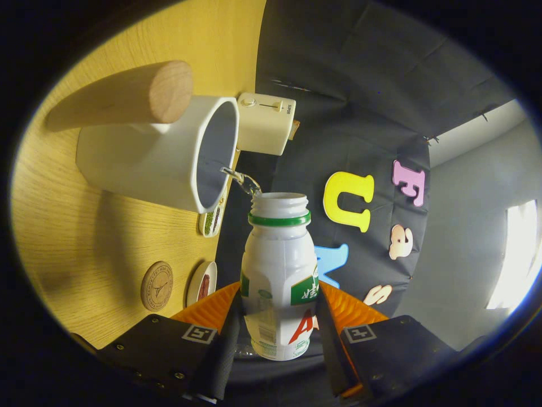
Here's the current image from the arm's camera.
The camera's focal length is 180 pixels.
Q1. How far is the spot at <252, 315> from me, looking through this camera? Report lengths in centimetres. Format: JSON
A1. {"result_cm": 10.9}

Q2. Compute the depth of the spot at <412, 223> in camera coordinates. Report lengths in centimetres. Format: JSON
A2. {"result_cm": 100.8}

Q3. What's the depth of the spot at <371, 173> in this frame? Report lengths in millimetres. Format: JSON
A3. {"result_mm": 993}

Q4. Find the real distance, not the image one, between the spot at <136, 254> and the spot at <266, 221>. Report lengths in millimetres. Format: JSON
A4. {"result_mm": 208}

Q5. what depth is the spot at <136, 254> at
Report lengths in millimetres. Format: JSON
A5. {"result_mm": 190}

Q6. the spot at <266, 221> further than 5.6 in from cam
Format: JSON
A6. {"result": false}

